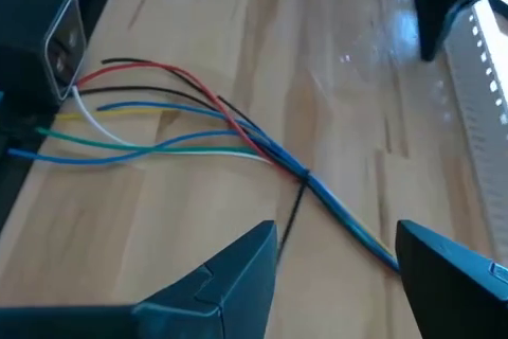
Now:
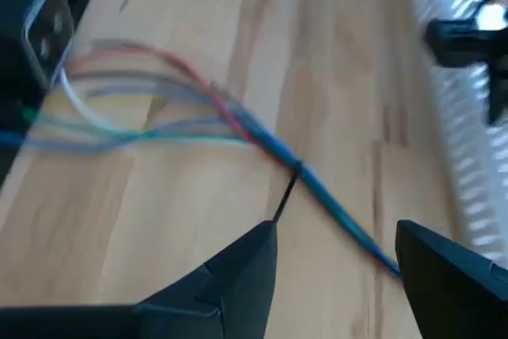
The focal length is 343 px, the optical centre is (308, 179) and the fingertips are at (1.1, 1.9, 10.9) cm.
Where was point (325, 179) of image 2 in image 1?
[331, 188]
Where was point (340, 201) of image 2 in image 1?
[347, 209]
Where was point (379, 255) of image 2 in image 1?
[388, 261]
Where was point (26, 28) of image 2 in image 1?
[46, 41]
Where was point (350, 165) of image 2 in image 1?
[356, 174]
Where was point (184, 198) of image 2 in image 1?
[195, 209]
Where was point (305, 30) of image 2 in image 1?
[306, 46]
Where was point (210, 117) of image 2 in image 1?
[218, 129]
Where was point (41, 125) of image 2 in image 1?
[54, 140]
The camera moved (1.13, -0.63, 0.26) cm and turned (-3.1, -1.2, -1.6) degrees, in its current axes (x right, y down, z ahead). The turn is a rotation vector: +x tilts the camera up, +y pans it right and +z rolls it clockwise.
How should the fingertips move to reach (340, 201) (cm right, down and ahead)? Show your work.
Same point in image 1: (347, 209)
Lens distortion: small
Without the rotation = (347, 209) rotated by (3.1, 1.2, 1.6) degrees = (354, 192)
Parallax in x = 354 - 340 = 14 px
Pixels from centre = 354 - 308 = 46 px
Depth = (focal length · move right - pixels from centre · move ahead) / parallax = (343 · 1.13 - 46 · 0.26) / 14 = (387.59 - 11.96) / 14 = 375.63 / 14 = 26.8 cm
Right of the camera = (x - centre x) · depth / focal length = (340 - 308) · 26.8 / 343 = 2.5 cm
Down from the camera = (y - centre y) · depth / focal length = (201 - 179) · 26.8 / 343 = 1.7 cm
From the fingertips = (right, down, depth) - fingertips = (2.5, 1.7, 26.8) - (1.1, 1.9, 10.9) = (1.4, -0.2, 15.9) cm
If I closed now, would that point be between the fingertips? no
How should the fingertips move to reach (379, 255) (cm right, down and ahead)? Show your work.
Same point in image 1: (388, 261)
Lens distortion: small
Without the rotation = (388, 261) rotated by (3.1, 1.2, 1.6) degrees = (393, 244)
Parallax in x = 393 - 379 = 14 px
Pixels from centre = 393 - 308 = 85 px
Depth = (focal length · move right - pixels from centre · move ahead) / parallax = (343 · 1.13 - 85 · 0.26) / 14 = (387.59 - 22.1) / 14 = 365.49 / 14 = 26.1 cm
Right of the camera = (x - centre x) · depth / focal length = (379 - 308) · 26.1 / 343 = 5.4 cm
Down from the camera = (y - centre y) · depth / focal length = (255 - 179) · 26.1 / 343 = 5.8 cm
From the fingertips = (right, down, depth) - fingertips = (5.4, 5.8, 26.1) - (1.1, 1.9, 10.9) = (4.3, 3.9, 15.2) cm
If I closed now, would that point be between the fingertips? no
